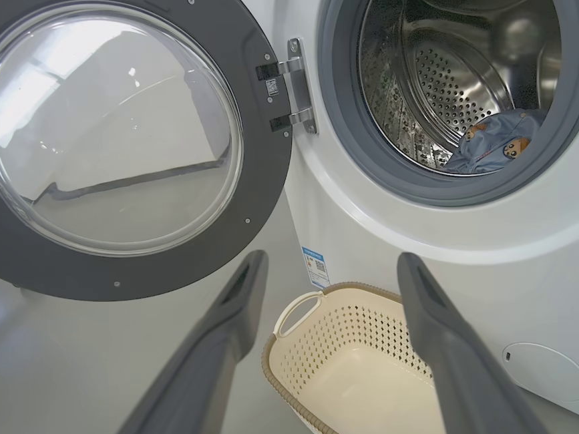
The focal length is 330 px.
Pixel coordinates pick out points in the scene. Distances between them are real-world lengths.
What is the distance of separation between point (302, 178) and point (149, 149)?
262 mm

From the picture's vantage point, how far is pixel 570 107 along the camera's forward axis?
0.838ft

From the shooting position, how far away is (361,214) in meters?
0.520

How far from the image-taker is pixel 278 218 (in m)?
1.091

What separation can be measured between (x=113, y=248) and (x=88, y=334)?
20.47 inches

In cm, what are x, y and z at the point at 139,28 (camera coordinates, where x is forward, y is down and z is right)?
(34.2, -19.6, -15.5)

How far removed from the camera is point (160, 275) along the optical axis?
482 mm

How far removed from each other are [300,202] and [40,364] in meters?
0.690

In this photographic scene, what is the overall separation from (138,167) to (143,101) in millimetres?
74

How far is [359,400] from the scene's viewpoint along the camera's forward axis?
20.27 inches

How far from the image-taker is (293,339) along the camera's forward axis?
51.9cm

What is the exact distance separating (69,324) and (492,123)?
1041 mm

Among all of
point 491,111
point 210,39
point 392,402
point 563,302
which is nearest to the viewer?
point 563,302

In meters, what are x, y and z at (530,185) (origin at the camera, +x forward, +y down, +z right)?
(0.317, -0.033, 0.254)

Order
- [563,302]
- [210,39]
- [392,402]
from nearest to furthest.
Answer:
[563,302] < [210,39] < [392,402]

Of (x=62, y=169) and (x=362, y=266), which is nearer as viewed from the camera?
(x=62, y=169)

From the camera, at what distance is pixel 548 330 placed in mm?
357

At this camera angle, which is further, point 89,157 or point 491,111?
point 491,111

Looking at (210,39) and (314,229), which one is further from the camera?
(314,229)

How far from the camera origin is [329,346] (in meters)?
0.572

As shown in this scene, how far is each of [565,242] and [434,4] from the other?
1.580ft

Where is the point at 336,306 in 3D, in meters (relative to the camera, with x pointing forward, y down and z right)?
(0.562, 0.155, 0.083)

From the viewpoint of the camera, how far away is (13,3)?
31.5 cm
